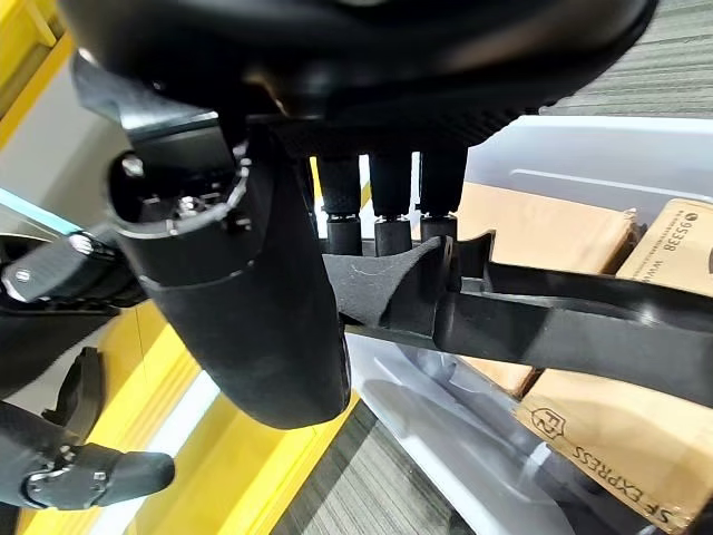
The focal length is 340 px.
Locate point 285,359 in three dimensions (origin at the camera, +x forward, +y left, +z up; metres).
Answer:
(0.066, 0.014, -0.016)

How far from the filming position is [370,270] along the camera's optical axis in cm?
11.0

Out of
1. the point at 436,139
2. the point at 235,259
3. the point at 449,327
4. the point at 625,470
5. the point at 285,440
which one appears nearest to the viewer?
the point at 235,259

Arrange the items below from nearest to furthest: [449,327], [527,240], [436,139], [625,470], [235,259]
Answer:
[235,259]
[436,139]
[449,327]
[625,470]
[527,240]

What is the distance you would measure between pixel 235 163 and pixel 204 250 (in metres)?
0.015

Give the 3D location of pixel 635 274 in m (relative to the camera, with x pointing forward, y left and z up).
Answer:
(0.327, -0.272, 0.002)

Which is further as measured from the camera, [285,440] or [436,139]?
[285,440]

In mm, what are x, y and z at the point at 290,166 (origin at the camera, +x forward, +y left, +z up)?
(61, 12, 20)

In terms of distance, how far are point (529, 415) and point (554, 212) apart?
0.803 ft

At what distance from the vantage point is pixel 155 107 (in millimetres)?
49

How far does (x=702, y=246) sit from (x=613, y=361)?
31.4 centimetres

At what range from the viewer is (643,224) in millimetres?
372

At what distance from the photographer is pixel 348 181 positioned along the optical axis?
126 mm

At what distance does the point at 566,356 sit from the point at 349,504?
717 millimetres

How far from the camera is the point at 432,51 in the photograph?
4.7 centimetres

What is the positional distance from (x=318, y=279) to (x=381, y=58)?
0.124 ft

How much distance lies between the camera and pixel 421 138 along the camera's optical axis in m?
0.073

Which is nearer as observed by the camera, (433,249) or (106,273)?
(433,249)

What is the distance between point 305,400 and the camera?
0.077 m

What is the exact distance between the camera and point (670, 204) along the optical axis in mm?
332

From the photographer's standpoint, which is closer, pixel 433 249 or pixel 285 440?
pixel 433 249

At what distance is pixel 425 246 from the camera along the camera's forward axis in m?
0.112

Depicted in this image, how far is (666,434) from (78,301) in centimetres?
41.3
